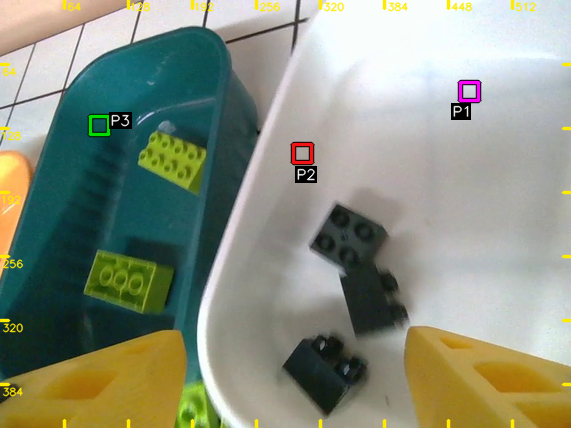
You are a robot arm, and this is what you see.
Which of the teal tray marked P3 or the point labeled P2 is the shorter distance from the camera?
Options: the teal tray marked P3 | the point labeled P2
the point labeled P2
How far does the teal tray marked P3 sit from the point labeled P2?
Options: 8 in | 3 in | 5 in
8 in
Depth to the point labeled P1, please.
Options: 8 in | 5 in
8 in
